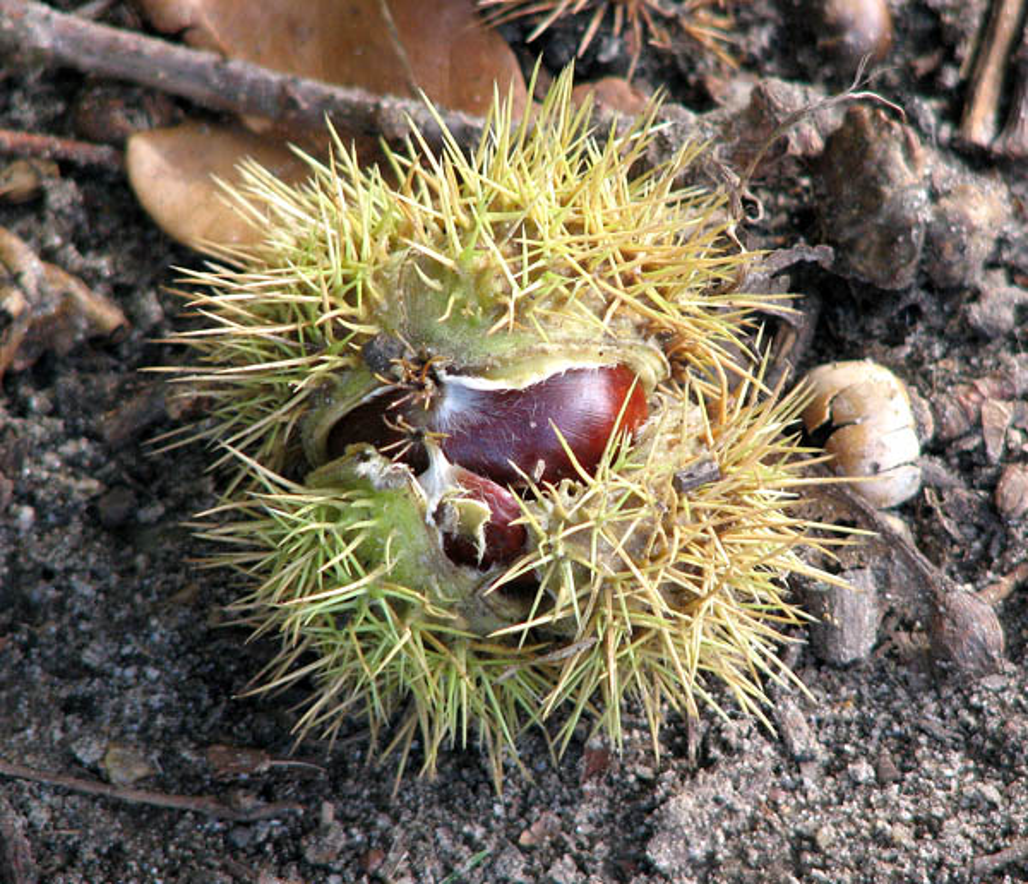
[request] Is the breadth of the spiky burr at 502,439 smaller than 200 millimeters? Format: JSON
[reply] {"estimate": true}
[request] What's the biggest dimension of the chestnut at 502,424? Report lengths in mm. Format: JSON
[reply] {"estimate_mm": 32}
